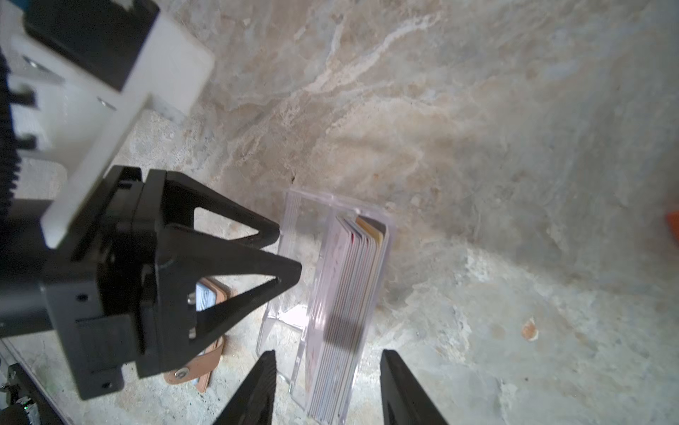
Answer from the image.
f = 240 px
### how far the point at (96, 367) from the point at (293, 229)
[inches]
Approximately 5.0 inches.

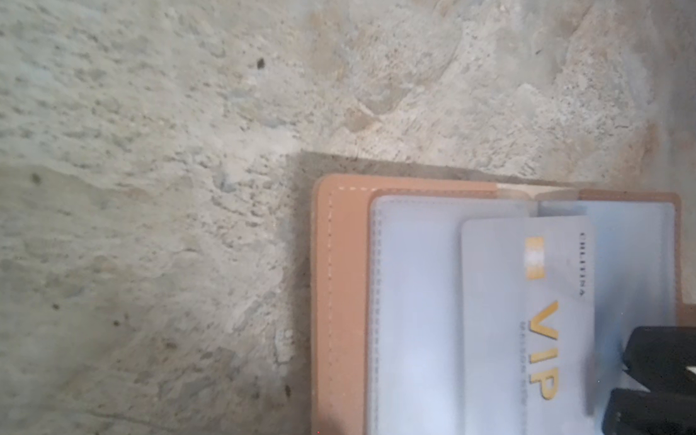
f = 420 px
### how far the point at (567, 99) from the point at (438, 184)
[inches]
Approximately 2.6 inches.

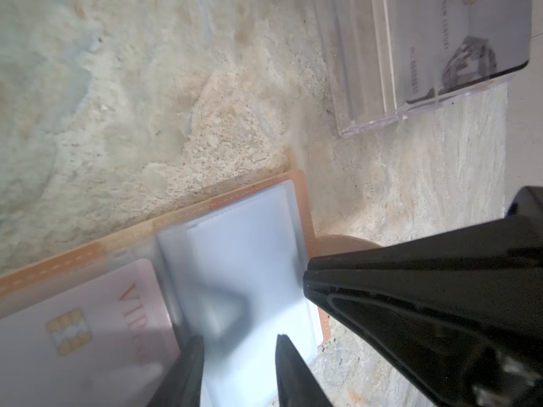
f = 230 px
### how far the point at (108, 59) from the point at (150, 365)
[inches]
Approximately 4.2 inches.

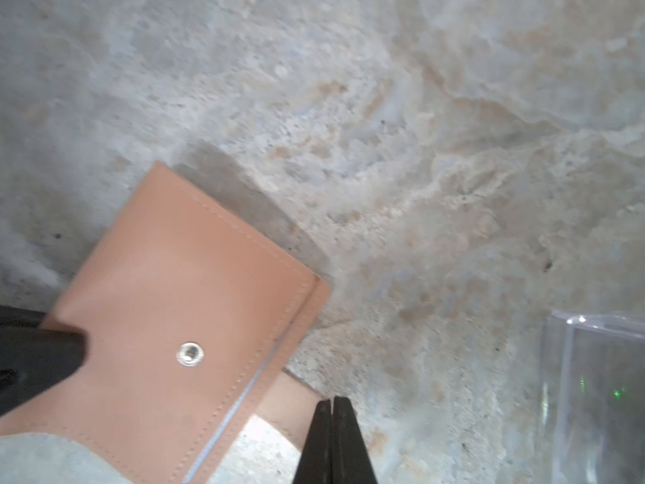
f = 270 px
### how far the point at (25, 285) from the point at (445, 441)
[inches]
Approximately 7.8 inches.

